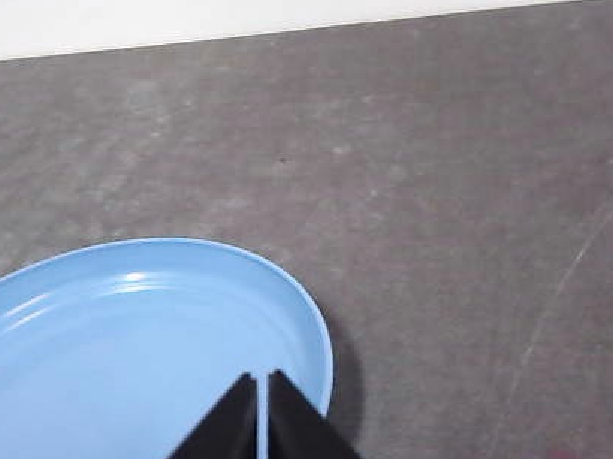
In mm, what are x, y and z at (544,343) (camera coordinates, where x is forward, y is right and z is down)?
(294, 101, 48)

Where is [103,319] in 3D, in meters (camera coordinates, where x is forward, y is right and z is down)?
(0.337, -0.103, 0.046)

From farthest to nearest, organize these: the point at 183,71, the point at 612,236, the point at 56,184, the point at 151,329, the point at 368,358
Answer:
the point at 183,71
the point at 56,184
the point at 612,236
the point at 151,329
the point at 368,358

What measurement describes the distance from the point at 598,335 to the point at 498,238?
0.263ft

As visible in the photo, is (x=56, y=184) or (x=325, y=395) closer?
(x=325, y=395)

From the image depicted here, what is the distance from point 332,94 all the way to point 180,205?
0.188m

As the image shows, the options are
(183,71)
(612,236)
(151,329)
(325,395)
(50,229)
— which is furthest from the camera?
(183,71)

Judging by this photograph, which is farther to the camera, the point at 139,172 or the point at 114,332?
the point at 139,172

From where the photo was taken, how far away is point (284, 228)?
0.393m

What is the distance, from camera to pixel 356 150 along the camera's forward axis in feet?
1.530

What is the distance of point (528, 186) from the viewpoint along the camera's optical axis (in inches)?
15.79

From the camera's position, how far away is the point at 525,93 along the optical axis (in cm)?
50.9

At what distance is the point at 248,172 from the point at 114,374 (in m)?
0.194

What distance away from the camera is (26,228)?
0.427 m

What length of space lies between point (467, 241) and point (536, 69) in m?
0.245

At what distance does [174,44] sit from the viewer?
729 millimetres

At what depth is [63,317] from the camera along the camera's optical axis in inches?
13.47

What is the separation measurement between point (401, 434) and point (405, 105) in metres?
0.314

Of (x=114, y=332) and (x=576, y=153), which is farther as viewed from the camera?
(x=576, y=153)

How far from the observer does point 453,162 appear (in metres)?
0.436

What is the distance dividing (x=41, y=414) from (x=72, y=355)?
3.7cm

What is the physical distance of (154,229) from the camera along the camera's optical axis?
408mm

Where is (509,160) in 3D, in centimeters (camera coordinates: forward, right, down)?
(43.0, 12.5, -4.3)
